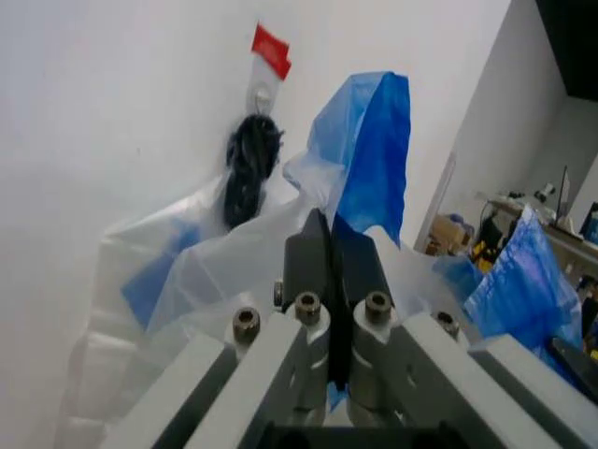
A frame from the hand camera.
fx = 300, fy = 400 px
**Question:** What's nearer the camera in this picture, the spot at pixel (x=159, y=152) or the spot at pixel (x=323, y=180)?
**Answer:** spot at pixel (x=323, y=180)

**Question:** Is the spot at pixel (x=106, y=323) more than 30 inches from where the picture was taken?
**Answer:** No.

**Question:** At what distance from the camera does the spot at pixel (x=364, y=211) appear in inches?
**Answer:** 5.2

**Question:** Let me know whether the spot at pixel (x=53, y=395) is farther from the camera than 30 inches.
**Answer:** No.

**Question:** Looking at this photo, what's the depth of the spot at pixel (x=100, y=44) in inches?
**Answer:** 11.1

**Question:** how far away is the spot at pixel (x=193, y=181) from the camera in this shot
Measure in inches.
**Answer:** 14.8

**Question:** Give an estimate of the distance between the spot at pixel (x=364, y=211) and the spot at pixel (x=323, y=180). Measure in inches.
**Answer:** 0.9

